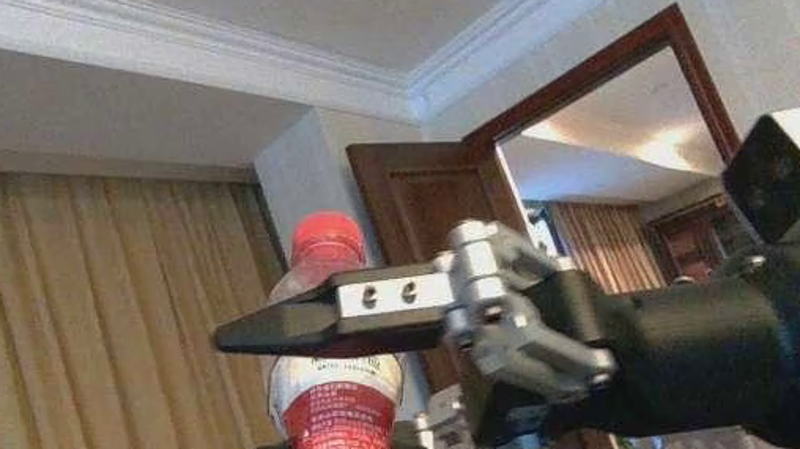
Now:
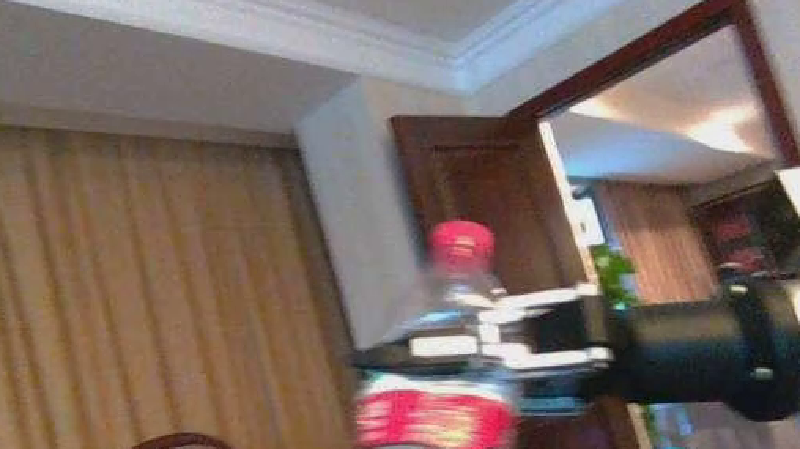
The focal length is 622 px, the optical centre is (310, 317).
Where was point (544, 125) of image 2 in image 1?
[500, 148]
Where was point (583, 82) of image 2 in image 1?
[534, 106]
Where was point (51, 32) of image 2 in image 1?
out of view
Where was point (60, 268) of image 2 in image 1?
[13, 315]
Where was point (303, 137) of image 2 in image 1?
[261, 171]
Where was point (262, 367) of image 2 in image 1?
[230, 407]
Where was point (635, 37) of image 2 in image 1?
[580, 60]
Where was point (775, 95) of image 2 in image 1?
[715, 111]
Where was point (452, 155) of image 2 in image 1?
[411, 181]
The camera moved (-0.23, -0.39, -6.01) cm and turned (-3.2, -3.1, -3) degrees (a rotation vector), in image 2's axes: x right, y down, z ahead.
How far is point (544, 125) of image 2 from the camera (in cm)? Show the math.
Match in image 1: (500, 148)
Lens distortion: small
With the camera's turn undone = (500, 148) rotated by (3.2, 3.1, 3) degrees = (551, 118)
Disparity in x = 551 - 544 = 7 px, too small to triangulate
Depth ~ 270.9 cm
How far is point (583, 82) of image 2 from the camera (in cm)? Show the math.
Match in image 1: (534, 106)
Lens distortion: small
With the camera's turn undone = (534, 106) rotated by (3.2, 3.1, 3) degrees = (590, 75)
Disparity in x = 590 - 583 = 7 px, too small to triangulate
Depth ~ 250.9 cm
